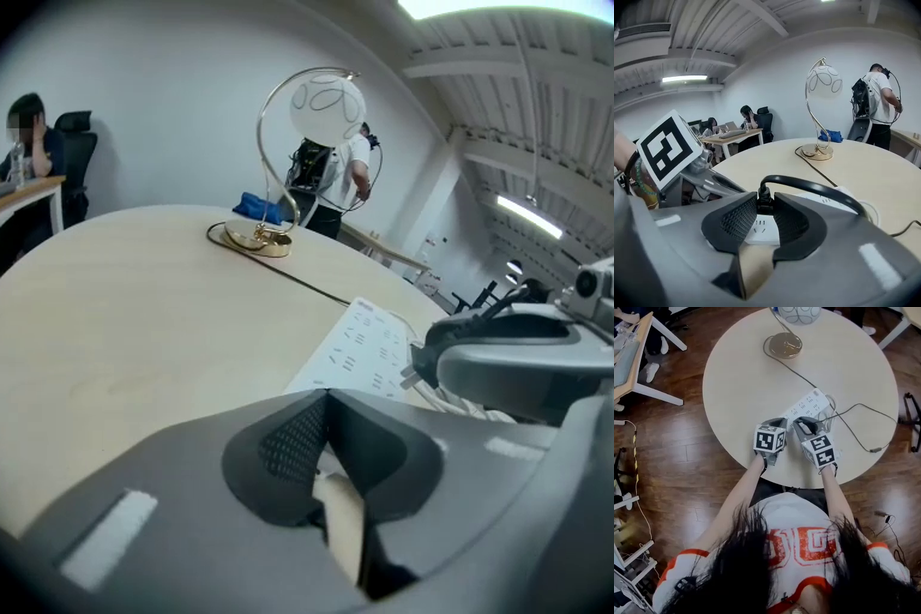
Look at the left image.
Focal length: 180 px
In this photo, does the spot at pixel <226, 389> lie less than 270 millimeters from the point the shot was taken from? Yes
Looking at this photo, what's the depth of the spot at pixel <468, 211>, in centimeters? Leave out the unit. 247.1
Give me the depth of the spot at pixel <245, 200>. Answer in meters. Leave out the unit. 0.505
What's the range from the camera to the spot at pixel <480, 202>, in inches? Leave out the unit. 95.0
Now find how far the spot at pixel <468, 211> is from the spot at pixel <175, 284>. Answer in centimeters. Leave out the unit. 441.1
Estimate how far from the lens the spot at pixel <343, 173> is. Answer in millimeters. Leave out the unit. 973
